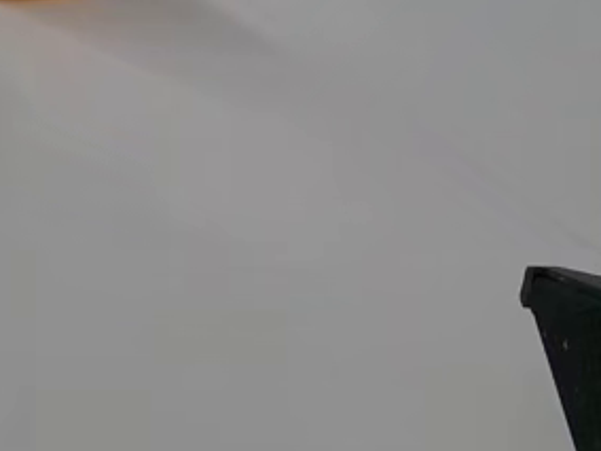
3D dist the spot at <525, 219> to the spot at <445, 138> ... 2.0 inches
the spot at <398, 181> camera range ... 12.8 inches
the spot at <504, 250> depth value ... 12.2 inches
